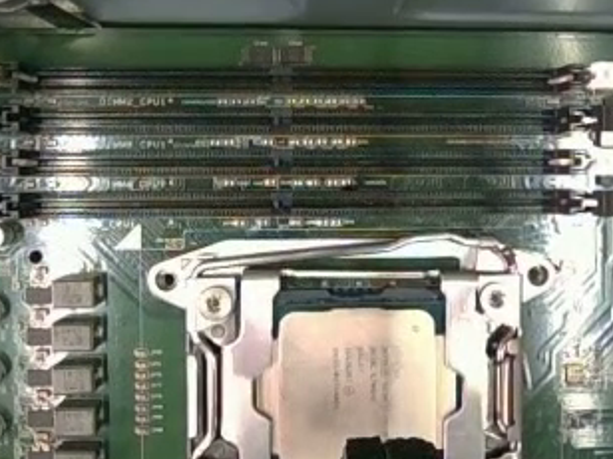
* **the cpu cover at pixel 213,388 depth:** 20 cm.
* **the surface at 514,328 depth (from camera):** 20 cm.
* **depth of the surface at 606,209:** 19 cm.
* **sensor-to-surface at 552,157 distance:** 20 cm.
